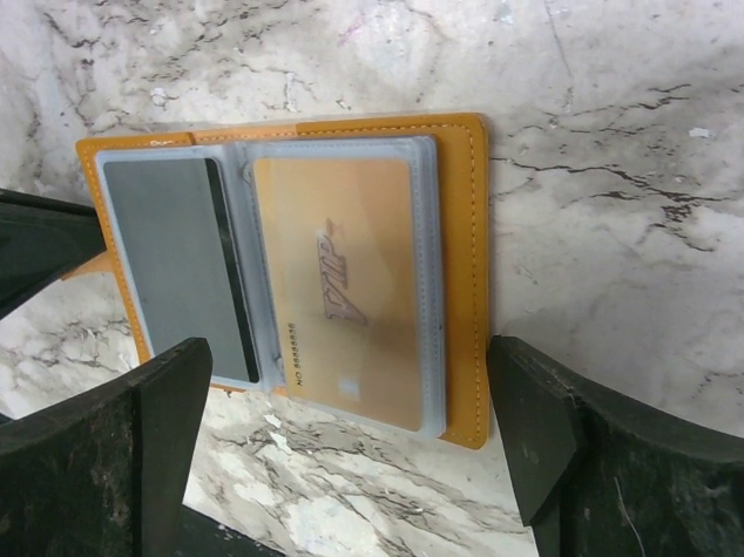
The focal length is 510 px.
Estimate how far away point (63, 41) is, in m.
0.195
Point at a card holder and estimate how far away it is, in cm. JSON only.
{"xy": [343, 304], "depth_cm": 15.8}
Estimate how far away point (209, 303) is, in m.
0.183
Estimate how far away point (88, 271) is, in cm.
23.6
